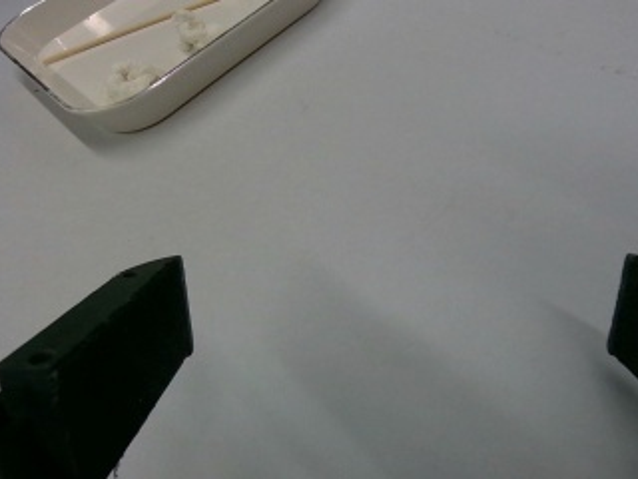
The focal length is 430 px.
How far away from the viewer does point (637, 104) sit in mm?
134

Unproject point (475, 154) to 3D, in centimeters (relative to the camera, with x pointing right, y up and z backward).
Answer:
(5.2, 2.8, -14.0)

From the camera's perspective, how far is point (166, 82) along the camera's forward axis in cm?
18.6

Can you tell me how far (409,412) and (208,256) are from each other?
0.082 m

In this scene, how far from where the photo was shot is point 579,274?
0.355 ft

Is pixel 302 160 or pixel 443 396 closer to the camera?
pixel 443 396

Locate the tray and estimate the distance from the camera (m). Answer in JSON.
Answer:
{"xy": [166, 84], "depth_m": 0.186}

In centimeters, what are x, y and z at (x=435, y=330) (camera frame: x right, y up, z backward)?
(3.1, -2.4, -11.1)

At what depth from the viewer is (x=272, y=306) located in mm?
129

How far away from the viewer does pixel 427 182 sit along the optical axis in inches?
5.50

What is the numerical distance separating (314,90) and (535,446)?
0.494 ft

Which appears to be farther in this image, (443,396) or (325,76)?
(325,76)

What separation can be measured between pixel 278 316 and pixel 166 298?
4.7 centimetres

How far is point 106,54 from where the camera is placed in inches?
9.72

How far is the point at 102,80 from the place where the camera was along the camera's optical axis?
23.1cm

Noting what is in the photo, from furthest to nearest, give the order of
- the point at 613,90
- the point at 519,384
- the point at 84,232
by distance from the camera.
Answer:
the point at 84,232 → the point at 613,90 → the point at 519,384

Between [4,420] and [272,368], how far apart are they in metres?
0.066

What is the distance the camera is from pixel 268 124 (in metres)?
0.179
